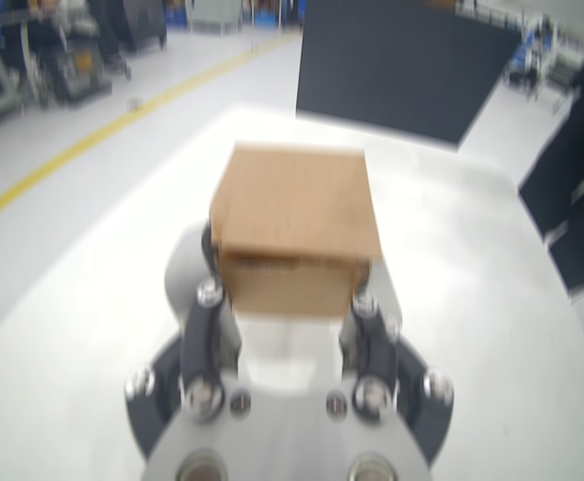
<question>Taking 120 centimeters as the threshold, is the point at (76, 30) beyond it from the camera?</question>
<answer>Yes</answer>
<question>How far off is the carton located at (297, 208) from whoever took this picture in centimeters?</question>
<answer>Approx. 11.0 centimeters</answer>
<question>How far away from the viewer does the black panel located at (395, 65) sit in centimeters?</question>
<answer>Approx. 81.6 centimeters</answer>
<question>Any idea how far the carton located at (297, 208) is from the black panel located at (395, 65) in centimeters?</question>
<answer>Approx. 101.7 centimeters</answer>
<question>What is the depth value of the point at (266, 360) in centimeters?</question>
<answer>Approx. 19.3 centimeters</answer>
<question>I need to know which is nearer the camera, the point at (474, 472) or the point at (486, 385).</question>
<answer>The point at (474, 472)</answer>
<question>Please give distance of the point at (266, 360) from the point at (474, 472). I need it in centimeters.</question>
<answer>Approx. 18.3 centimeters</answer>
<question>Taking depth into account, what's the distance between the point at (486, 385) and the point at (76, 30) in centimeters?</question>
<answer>Approx. 365.3 centimeters</answer>
